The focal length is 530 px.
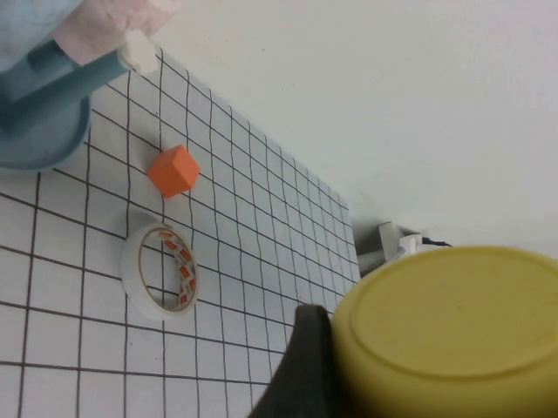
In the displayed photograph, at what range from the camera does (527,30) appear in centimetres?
66.4

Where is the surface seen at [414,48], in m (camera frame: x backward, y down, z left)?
(-0.675, -0.210, -0.167)

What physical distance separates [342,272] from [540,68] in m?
0.449

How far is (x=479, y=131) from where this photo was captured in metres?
0.865

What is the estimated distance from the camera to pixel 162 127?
1.939 ft

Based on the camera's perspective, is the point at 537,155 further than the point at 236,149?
Yes

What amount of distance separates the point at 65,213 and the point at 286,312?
1.186ft

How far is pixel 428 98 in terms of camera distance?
77.3 cm

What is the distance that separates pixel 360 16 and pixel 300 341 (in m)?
0.583

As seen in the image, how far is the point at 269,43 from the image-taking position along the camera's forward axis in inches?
25.34

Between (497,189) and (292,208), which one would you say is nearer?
(292,208)

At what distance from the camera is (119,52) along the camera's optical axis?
0.351 meters

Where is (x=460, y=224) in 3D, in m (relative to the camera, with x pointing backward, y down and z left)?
(-1.211, 0.023, -0.406)

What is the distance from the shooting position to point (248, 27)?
2.024 ft

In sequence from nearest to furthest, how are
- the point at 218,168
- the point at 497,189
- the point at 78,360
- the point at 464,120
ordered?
the point at 78,360 → the point at 218,168 → the point at 464,120 → the point at 497,189

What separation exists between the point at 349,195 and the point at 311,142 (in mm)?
220

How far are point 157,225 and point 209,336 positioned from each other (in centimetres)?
13.1

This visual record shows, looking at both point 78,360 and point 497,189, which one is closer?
point 78,360

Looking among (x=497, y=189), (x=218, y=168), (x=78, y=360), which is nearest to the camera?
(x=78, y=360)

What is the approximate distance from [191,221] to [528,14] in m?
0.469

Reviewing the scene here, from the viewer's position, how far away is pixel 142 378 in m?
0.452

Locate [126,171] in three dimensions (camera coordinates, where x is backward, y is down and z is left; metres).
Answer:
(-0.515, -0.041, 0.150)

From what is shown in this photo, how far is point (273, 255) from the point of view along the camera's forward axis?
73.5 centimetres
